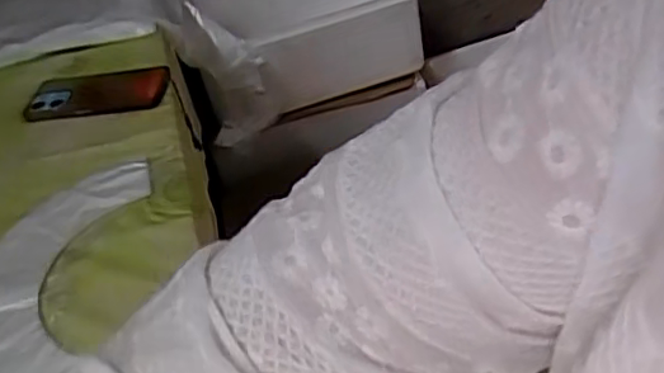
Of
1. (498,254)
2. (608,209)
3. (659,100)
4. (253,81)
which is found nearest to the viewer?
(659,100)

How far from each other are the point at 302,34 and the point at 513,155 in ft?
3.13

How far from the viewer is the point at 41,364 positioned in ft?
1.69

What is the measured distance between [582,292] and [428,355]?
0.242ft

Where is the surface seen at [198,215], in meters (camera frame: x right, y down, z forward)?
(-0.121, 0.026, 0.636)

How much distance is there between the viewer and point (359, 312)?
292 mm

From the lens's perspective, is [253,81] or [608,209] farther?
[253,81]

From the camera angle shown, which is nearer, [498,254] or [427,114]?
[498,254]

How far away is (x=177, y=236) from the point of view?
60.9 centimetres

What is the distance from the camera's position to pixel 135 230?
0.62m

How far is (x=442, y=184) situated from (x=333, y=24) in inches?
37.36

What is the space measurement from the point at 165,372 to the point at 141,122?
0.49 m

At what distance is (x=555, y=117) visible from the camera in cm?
23.7

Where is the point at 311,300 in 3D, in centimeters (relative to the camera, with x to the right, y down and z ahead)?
(-0.9, 4.8, 30.1)

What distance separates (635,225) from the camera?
0.23 m

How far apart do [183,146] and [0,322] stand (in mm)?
246

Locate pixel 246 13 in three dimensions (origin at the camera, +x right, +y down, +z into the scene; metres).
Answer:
(-0.167, -0.339, 1.363)

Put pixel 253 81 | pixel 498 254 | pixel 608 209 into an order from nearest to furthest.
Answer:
1. pixel 608 209
2. pixel 498 254
3. pixel 253 81

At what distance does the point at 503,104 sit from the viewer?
0.846ft

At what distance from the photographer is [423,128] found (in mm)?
290

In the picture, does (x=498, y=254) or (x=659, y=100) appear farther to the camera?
(x=498, y=254)

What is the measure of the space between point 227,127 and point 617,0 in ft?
3.20

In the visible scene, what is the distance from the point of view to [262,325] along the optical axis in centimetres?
30.9
